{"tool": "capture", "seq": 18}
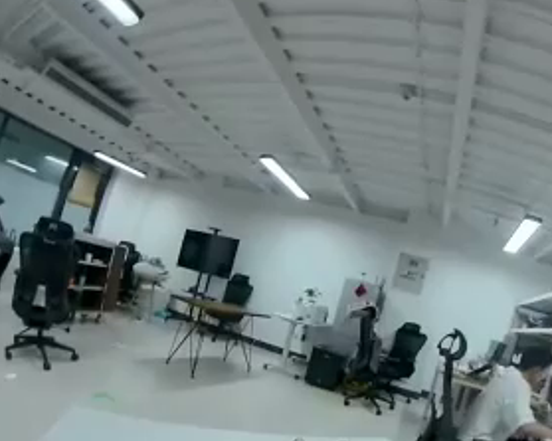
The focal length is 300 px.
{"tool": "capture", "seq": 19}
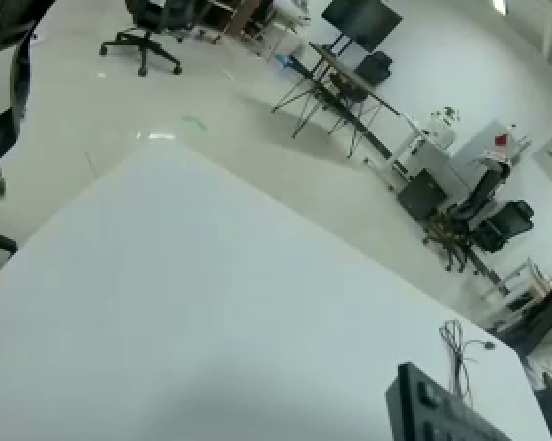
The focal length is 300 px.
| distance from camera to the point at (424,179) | 3.06 meters. |
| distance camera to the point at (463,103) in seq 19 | 3.60 meters. |
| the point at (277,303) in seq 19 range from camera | 0.30 meters. |
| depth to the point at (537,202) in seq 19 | 2.88 meters. |
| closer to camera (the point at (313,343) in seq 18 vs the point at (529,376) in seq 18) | The point at (529,376) in seq 18. |
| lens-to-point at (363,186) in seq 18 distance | 4.48 meters. |
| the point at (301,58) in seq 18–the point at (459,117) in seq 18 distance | 1.35 meters. |
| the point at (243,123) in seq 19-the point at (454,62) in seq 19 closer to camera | The point at (243,123) in seq 19. |
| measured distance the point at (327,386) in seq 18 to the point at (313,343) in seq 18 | 1.21 meters. |
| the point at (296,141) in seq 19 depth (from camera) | 2.86 meters. |
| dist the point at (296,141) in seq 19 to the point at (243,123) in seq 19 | 0.51 meters. |
